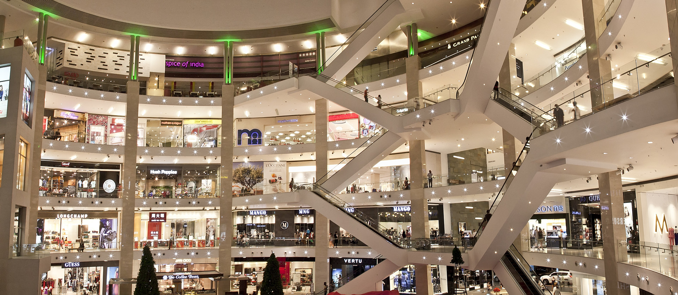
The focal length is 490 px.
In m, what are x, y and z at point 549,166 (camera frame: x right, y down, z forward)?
(5.61, 0.52, 12.94)

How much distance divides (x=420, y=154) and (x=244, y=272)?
12.9m

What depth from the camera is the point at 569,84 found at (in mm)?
17172

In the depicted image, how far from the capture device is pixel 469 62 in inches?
870

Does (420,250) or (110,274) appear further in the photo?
(110,274)

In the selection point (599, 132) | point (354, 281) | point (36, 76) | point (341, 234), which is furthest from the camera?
point (341, 234)

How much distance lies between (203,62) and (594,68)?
2377 cm

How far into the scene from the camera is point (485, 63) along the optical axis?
659 inches

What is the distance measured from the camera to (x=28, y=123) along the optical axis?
57.9 ft

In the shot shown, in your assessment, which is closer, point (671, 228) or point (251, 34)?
point (671, 228)

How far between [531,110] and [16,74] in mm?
16765

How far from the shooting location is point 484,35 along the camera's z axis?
16.5 metres

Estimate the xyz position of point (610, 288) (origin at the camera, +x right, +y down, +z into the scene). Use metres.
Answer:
(8.20, 4.27, 14.68)

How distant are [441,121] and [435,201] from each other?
9.64m

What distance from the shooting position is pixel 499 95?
1700 cm

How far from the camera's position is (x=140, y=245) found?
2644cm

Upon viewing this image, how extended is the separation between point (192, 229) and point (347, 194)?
1159 centimetres

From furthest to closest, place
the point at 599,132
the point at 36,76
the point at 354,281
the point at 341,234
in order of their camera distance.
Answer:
the point at 341,234 > the point at 354,281 > the point at 36,76 > the point at 599,132

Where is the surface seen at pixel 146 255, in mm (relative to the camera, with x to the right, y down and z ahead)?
(-7463, 4179, 18766)

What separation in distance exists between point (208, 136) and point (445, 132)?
51.5ft

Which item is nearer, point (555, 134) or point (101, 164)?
point (555, 134)

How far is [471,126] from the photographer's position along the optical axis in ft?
69.5

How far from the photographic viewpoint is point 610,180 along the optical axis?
1500 cm
